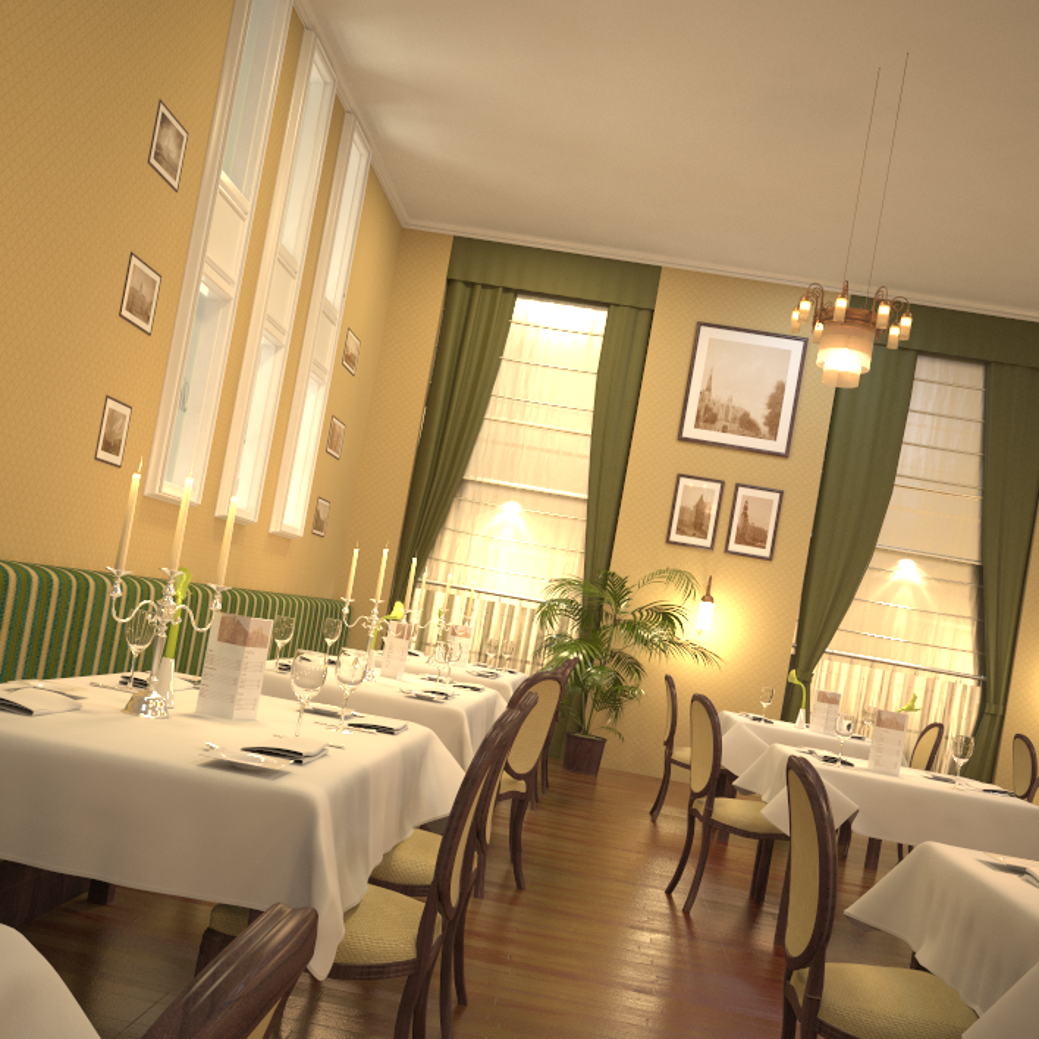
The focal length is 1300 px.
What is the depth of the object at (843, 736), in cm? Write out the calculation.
Opposite edges: (844, 715), (844, 763)
True size ~ 21.5 cm
Apparent size = 763 - 715 = 48 px
Distance from the camera = focal length * true size / apparent size = 1300 * 21.5 / 48 = 582.3 cm
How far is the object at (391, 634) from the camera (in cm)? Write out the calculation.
Opposite edges: (397, 602), (385, 675)
True size ~ 35.1 cm
Apparent size = sqrt((397 - 385)**2 + (675 - 602)**2) = 74 px
Distance from the camera = focal length * true size / apparent size = 1300 * 35.1 / 74 = 616.6 cm
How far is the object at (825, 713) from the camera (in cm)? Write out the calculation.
Opposite edges: (828, 691), (821, 733)
True size ~ 27.6 cm
Apparent size = sqrt((828 - 821)**2 + (733 - 691)**2) = 43 px
Distance from the camera = focal length * true size / apparent size = 1300 * 27.6 / 43 = 834.4 cm
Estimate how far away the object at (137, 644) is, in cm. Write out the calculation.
Opposite edges: (148, 605), (127, 689)
True size ~ 25.0 cm
Apparent size = sqrt((148 - 127)**2 + (689 - 605)**2) = 87 px
Distance from the camera = focal length * true size / apparent size = 1300 * 25.0 / 87 = 373.6 cm
